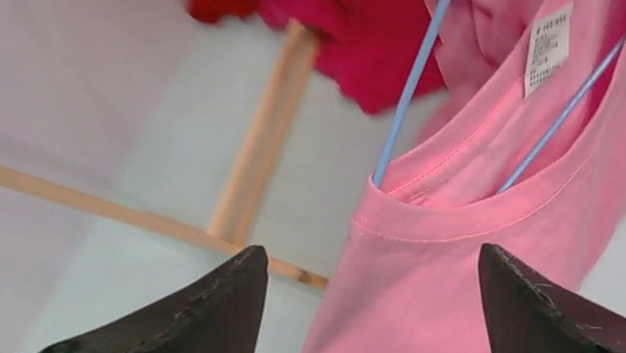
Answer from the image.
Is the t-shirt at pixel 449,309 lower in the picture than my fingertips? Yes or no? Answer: yes
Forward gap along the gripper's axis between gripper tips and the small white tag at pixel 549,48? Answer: 12.6 centimetres
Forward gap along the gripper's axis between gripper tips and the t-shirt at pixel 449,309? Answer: 4.2 centimetres
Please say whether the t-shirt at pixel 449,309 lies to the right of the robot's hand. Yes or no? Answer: yes
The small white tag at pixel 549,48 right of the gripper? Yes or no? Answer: yes
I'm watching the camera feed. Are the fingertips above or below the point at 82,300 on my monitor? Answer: above
